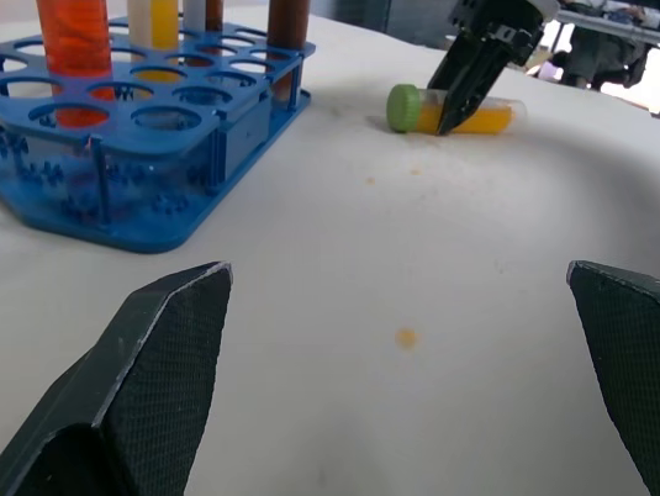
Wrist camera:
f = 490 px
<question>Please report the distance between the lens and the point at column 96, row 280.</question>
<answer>18.5 cm</answer>
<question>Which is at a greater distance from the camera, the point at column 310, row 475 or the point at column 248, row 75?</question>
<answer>the point at column 248, row 75</answer>
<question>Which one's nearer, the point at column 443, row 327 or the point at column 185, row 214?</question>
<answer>the point at column 443, row 327</answer>
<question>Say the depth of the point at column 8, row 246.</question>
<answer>19.6 cm</answer>
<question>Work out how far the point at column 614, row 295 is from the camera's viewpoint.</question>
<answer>8.2 cm</answer>
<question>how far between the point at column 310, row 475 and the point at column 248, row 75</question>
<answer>21.9 cm</answer>
